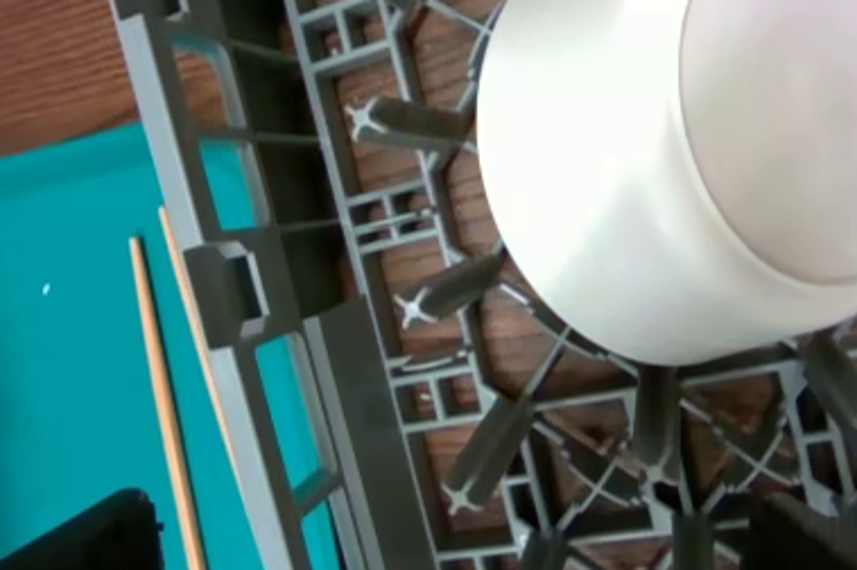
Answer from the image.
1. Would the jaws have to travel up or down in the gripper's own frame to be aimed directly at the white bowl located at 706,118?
Up
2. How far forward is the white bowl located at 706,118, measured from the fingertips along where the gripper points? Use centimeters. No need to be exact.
Approx. 7 centimeters
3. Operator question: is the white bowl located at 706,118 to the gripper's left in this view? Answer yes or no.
No
